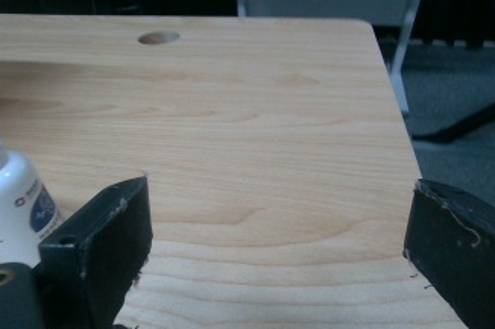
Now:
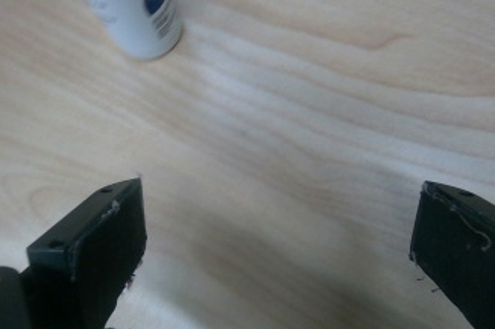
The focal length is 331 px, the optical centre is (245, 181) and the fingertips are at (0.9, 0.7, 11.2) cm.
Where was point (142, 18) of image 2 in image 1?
[30, 234]
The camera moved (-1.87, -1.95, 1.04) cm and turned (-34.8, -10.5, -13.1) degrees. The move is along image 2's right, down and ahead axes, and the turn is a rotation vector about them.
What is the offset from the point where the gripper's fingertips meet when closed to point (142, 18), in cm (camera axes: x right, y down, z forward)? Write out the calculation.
In image 1: (30, 234)
Lens distortion: small
With the camera's turn undone = (30, 234) rotated by (34.8, 10.5, 13.1) degrees = (104, -20)
Parallax in x = 104 - 142 = -38 px
Pixels from centre = 104 - 245 = -141 px
Depth = (focal length * move right - pixels from centre * move ahead) / parallax = (331 * (-1.87) - (-141) * 1.04) / (-38) = (-618.97 - (-146.64)) / (-38) = -472.33 / (-38) = 12.4 cm
Right of the camera = (x - centre x) * depth / focal length = (142 - 245) * 12.4 / 331 = -3.9 cm
Down from the camera = (y - centre y) * depth / focal length = (18 - 181) * 12.4 / 331 = -6.1 cm
Offset = (right, down, depth) - fingertips = (-3.9, -6.1, 12.4) - (0.9, 0.7, 11.2) = (-4.8, -6.8, 1.2) cm
Between the fingers? no
